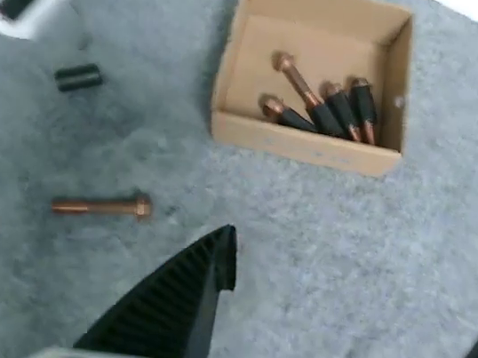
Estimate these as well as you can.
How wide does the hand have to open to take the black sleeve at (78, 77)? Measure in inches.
My estimate is 0.7 in.
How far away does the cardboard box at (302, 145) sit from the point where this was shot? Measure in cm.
It's roughly 31.7 cm from the lens.
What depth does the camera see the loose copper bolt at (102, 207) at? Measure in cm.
The depth is 30.6 cm.
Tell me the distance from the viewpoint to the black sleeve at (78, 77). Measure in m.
It's 0.335 m away.
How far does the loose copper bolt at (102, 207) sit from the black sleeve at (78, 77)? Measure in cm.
They're about 11.3 cm apart.
